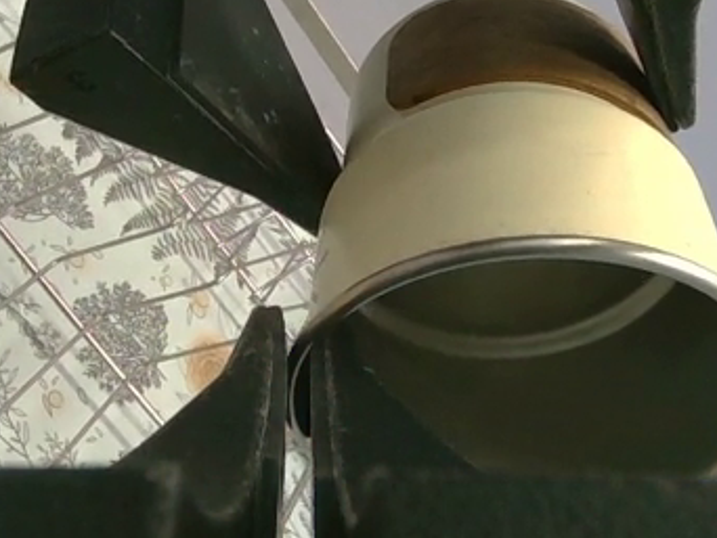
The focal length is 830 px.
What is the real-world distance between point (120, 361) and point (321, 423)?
1.057 ft

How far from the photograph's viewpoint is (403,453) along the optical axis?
83 mm

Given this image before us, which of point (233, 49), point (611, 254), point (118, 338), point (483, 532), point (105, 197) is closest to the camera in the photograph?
point (483, 532)

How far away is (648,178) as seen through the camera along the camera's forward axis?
0.409 ft

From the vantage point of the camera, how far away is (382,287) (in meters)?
0.116

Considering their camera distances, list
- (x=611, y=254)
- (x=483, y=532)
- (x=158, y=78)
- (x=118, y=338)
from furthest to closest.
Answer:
(x=118, y=338), (x=158, y=78), (x=611, y=254), (x=483, y=532)

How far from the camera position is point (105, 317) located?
39.8 centimetres

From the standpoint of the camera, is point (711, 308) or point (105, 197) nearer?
point (711, 308)

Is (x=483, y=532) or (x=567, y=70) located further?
(x=567, y=70)

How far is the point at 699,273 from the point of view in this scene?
0.114m

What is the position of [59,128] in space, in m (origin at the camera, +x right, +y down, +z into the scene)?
(-0.155, -0.073, 0.417)

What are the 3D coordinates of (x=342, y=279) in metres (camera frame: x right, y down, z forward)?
(-0.002, 0.001, 0.122)

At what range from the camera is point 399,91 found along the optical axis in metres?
0.147

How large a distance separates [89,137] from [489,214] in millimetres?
361

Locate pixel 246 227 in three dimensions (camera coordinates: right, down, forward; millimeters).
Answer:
(-70, -26, 509)

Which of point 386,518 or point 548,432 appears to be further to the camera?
point 548,432

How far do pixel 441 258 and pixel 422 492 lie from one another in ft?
0.260

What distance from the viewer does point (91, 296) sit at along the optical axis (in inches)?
15.54

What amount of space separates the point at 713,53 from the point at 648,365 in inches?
14.99

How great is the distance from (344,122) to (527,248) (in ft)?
1.556

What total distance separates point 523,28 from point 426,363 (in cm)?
7.0

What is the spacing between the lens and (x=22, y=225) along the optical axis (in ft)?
1.238

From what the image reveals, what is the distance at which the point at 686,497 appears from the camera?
35mm
